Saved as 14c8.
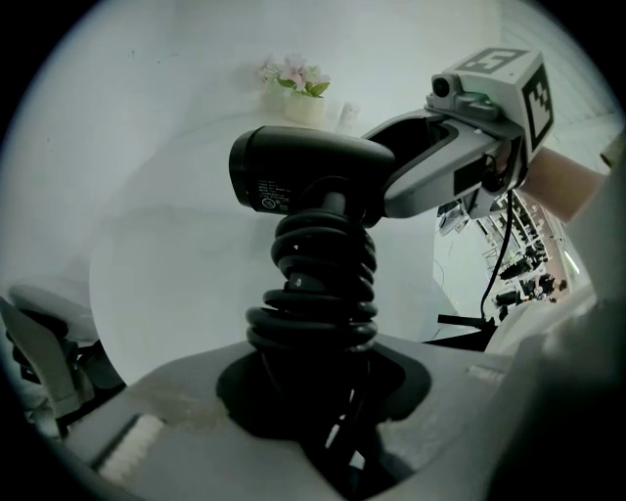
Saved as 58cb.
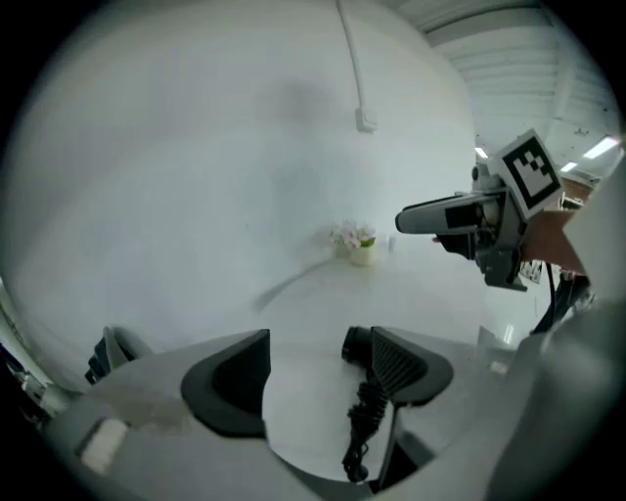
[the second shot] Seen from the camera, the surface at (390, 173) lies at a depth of 617 mm.
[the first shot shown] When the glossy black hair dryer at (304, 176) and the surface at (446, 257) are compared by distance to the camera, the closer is the glossy black hair dryer at (304, 176).
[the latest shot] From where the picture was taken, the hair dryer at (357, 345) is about 231 mm away.
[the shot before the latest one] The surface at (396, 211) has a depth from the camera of 78 mm.
